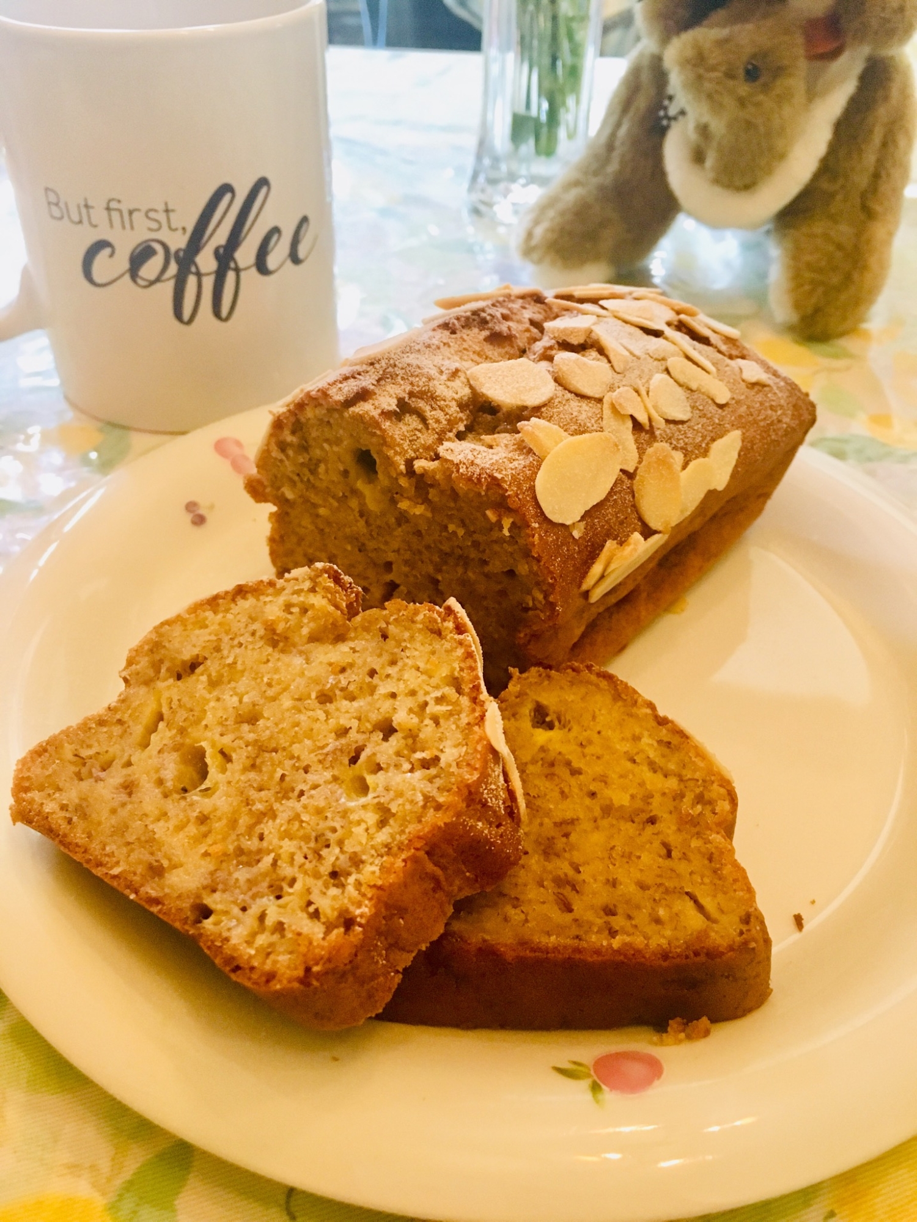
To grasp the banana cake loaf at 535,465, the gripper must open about 9 centimetres.
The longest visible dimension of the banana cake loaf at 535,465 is 13 centimetres.
